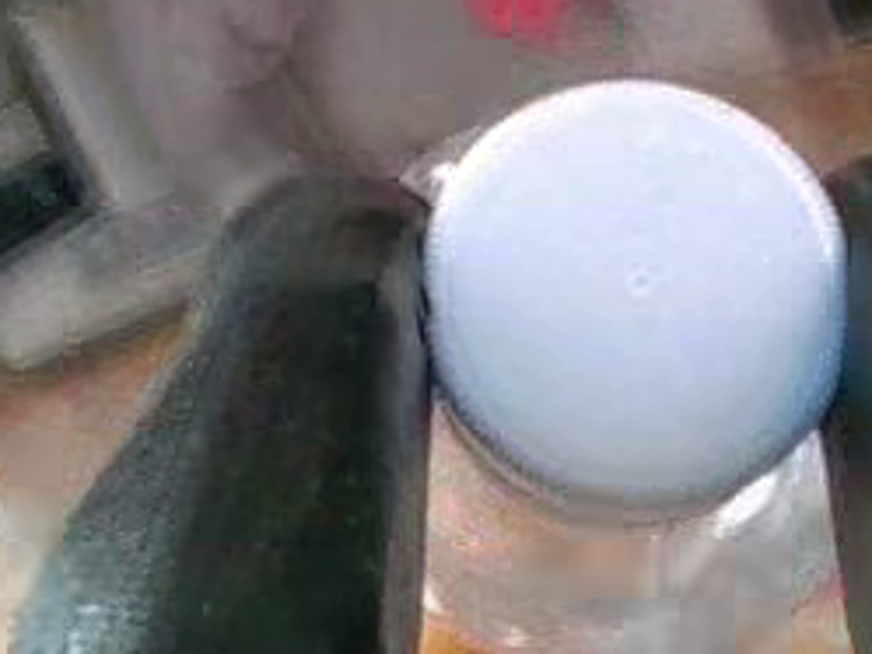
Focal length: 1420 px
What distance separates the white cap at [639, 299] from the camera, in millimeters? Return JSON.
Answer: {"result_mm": 88}
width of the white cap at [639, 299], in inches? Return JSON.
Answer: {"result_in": 1.0}
